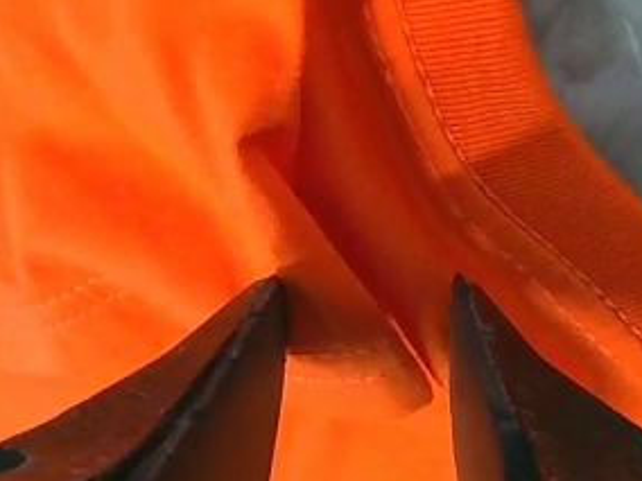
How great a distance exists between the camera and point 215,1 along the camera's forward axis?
0.15 metres

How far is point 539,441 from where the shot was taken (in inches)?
3.19

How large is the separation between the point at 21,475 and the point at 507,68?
0.312ft

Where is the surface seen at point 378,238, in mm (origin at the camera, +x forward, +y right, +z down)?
(156, 10, -1)

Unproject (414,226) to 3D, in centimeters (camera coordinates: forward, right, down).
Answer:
(15.5, 1.6, -0.2)

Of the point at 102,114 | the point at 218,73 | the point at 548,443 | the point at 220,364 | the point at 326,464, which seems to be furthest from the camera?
the point at 326,464

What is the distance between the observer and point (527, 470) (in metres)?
0.07

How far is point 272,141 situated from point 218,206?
0.03 meters

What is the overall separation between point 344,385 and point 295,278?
27 millimetres

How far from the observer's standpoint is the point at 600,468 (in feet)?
0.24

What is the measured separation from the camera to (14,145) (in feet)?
0.66

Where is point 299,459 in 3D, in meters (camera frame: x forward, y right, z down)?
(0.213, -0.005, 0.051)

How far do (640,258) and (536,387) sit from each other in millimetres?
55

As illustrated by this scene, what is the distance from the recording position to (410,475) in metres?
0.20

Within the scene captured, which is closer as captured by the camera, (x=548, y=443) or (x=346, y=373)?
(x=548, y=443)

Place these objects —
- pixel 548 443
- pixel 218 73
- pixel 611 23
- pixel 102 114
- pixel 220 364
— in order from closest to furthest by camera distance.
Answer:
pixel 548 443
pixel 220 364
pixel 611 23
pixel 218 73
pixel 102 114

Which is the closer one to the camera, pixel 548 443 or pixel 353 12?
pixel 548 443

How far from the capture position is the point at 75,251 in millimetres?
202

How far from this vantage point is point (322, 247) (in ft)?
0.51

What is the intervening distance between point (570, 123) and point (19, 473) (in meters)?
0.10

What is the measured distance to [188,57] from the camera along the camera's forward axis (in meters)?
0.16

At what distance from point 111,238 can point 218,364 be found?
96 mm

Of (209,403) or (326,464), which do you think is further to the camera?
(326,464)
